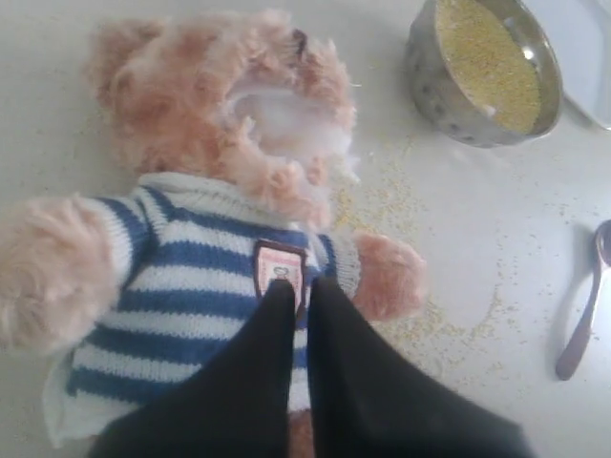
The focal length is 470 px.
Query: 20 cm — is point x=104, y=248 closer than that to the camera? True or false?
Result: True.
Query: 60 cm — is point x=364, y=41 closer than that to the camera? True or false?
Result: True.
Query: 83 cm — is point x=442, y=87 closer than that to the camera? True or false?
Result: True.
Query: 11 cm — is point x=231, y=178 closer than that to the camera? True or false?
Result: False.
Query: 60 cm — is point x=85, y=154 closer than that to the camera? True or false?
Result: True.
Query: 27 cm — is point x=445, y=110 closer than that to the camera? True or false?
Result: False.
